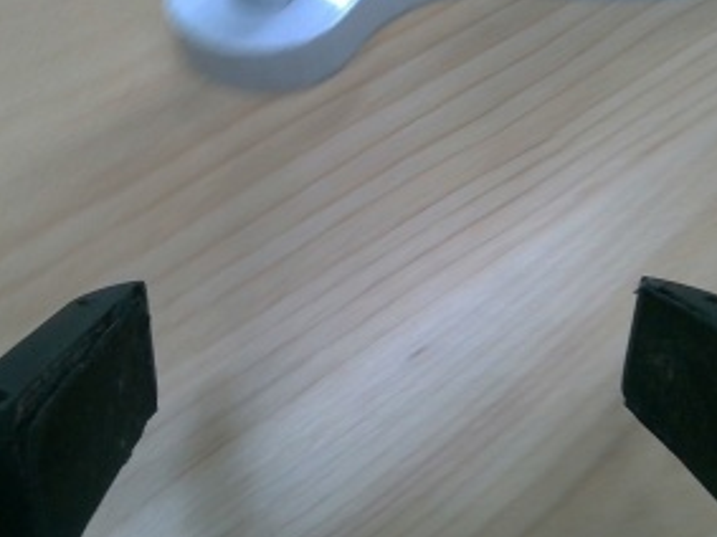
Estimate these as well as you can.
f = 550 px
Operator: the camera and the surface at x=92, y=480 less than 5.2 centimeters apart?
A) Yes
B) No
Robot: B
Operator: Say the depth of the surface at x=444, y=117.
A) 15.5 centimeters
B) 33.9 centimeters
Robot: A
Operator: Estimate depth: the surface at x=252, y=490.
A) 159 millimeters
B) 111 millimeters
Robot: B
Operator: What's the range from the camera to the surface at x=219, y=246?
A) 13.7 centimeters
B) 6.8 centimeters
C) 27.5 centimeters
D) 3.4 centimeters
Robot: A
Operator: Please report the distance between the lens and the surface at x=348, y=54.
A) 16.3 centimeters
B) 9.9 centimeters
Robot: A
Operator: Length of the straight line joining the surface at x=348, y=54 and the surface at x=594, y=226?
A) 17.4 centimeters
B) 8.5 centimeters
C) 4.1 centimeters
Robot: B
